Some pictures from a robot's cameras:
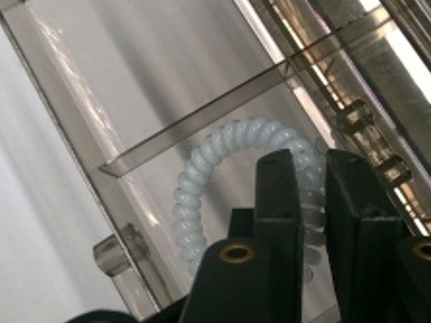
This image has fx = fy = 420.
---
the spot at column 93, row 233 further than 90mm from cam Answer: yes
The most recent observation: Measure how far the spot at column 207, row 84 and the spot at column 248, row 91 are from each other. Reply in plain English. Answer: The distance is about 21mm.
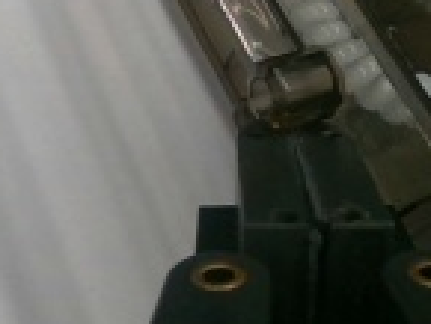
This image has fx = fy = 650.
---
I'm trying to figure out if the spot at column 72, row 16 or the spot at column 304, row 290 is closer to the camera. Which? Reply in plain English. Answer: The spot at column 304, row 290, I think.
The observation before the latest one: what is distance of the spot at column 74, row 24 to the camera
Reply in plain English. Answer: About 223mm.
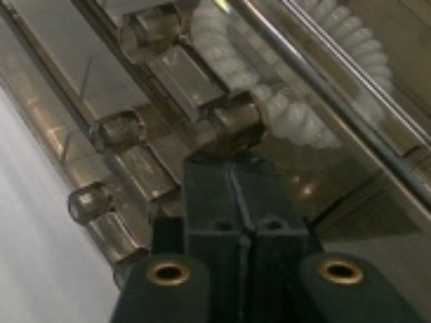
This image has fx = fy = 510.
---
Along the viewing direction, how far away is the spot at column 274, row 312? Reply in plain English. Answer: Estimated at 79mm.
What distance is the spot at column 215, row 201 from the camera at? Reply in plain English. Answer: The depth is 85mm.
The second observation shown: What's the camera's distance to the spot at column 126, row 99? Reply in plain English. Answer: The spot at column 126, row 99 sits about 188mm away.
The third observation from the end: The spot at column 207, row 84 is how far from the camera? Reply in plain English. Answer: Maybe 215mm.
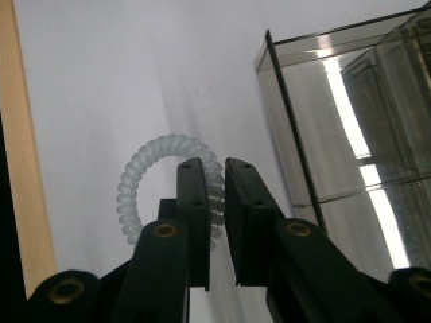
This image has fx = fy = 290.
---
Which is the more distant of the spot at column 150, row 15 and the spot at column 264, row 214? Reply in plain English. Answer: The spot at column 150, row 15 lies farther out.
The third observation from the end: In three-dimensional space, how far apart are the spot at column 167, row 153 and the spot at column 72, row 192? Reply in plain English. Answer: About 29mm.
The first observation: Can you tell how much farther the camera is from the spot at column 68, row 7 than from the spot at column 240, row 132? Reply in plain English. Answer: About 108mm.
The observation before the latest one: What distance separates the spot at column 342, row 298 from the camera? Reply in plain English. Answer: The depth is 66mm.
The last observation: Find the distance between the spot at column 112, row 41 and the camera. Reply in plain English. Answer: Somewhere near 213mm.
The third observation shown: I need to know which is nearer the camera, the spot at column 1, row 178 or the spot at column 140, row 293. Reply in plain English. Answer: It's the spot at column 140, row 293.
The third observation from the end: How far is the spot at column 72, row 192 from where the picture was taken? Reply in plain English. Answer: The spot at column 72, row 192 sits about 172mm away.
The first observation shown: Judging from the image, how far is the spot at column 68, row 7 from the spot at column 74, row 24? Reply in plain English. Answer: It's about 10mm.
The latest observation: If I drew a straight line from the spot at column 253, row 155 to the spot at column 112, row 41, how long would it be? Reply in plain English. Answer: That's roughly 136mm.
